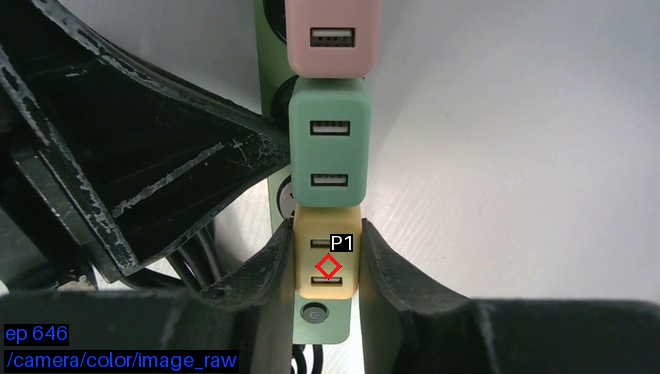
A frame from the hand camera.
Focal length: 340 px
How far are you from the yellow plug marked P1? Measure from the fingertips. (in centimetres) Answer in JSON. {"answer_cm": 2.4}
